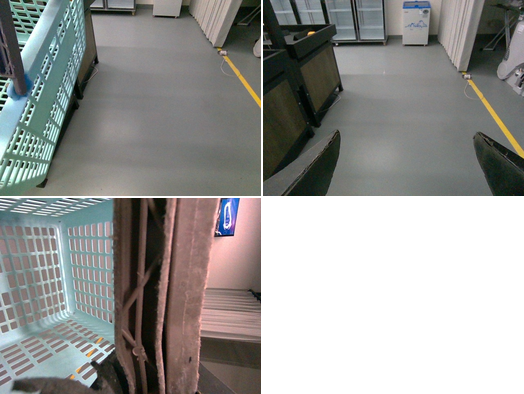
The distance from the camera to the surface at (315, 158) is seven centimetres.
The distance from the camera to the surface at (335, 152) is nine centimetres.
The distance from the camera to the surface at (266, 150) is eighty-five centimetres.
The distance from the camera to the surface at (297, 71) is one hundred nine centimetres.
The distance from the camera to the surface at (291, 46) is one hundred two centimetres.
